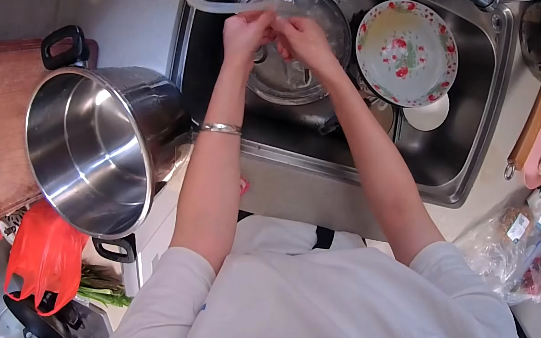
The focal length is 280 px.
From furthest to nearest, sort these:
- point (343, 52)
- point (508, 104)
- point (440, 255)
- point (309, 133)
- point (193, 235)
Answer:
point (309, 133)
point (343, 52)
point (508, 104)
point (193, 235)
point (440, 255)

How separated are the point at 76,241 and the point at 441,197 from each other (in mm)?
746

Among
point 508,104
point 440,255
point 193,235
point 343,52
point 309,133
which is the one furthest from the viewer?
point 309,133

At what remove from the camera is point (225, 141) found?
33.6 centimetres

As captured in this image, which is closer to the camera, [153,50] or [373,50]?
[153,50]

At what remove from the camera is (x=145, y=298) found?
21.9 cm

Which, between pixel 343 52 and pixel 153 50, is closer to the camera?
pixel 153 50

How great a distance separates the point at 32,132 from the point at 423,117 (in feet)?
2.400

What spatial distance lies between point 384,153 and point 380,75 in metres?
0.178

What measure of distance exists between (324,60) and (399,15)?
217mm

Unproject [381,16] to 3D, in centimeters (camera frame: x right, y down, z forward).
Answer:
(20.5, -27.3, 42.4)

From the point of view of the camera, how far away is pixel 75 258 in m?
0.450

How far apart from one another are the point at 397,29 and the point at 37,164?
0.647m

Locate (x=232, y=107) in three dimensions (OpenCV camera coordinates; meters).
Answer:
(-0.049, -0.079, 0.351)

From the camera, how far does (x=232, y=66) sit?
0.349 metres

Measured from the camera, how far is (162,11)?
36.9 cm

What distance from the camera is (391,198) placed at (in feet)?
1.113

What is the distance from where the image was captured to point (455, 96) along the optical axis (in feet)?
1.687

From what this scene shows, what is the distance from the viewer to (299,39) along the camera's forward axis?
0.359 meters

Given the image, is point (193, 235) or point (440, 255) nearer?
point (440, 255)

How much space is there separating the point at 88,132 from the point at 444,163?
2.270 ft

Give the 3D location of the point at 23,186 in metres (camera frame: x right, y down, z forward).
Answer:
(-0.394, 0.038, 0.315)

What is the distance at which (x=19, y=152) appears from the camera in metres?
0.291
